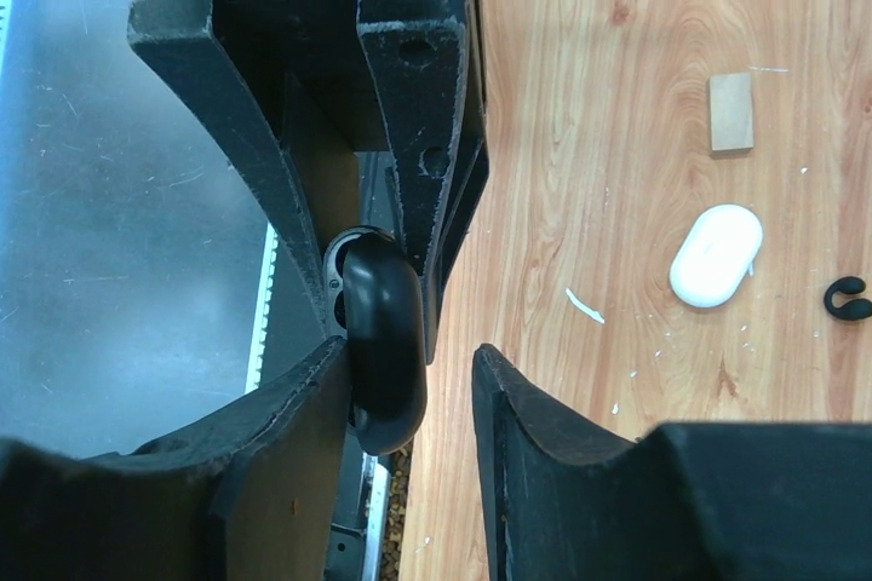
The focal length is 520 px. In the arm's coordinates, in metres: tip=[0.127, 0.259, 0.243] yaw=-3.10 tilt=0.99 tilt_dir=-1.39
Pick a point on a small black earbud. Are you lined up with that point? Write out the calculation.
Small black earbud: pixel (858, 309)
Where the gripper would land if it went straight down: (410, 350)
Offset right in the image ≈ 0.216 m
Offset up in the image ≈ 0.018 m
Image right, in the arm's axes = (cos(yaw), sin(yaw)) = (cos(-3.10), sin(-3.10)) = (-0.999, -0.042)
Image up, in the arm's axes = (-sin(yaw), cos(yaw)) = (0.042, -0.999)
Move = offset right * image right + offset up * image up = 0.216 * (-0.999, -0.042) + 0.018 * (0.042, -0.999) = (-0.215, -0.027) m
New position = tip + move = (0.127, 0.259) + (-0.215, -0.027) = (-0.088, 0.232) m
Distance to move = sqrt((-0.215)^2 + (-0.027)^2) = 0.217 m
Lined up (within 0.02 m)? 0.217 >= 0.02, so no
